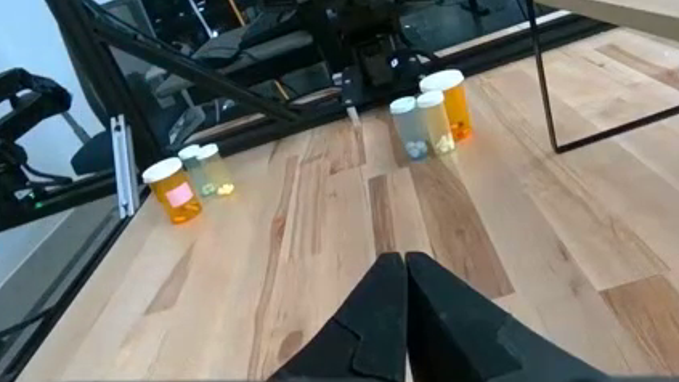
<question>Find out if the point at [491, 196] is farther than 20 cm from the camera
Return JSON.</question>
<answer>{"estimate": true}</answer>
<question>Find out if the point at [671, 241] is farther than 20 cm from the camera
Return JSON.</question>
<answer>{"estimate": true}</answer>
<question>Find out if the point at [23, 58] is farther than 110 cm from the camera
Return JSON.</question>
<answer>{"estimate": true}</answer>
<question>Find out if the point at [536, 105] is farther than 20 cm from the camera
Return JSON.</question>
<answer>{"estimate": true}</answer>
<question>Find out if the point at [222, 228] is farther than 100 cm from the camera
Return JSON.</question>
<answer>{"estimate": false}</answer>
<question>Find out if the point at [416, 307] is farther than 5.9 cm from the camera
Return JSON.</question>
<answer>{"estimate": true}</answer>
